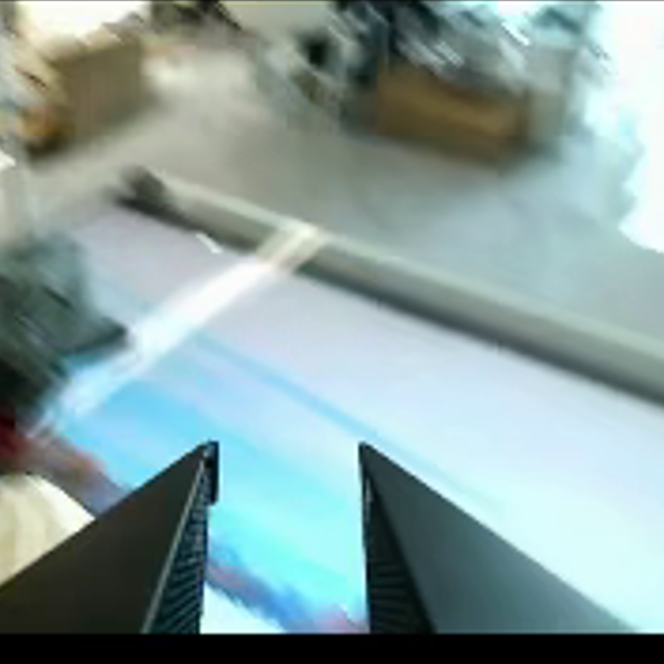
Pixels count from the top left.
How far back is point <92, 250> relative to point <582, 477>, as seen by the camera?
36.3 cm
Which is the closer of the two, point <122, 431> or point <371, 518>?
Point <371, 518>
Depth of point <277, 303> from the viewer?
123.7 cm
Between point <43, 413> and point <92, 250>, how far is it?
39.9 cm
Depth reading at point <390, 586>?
13.4 cm
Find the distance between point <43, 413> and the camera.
101.4 cm
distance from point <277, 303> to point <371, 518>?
109.7 cm
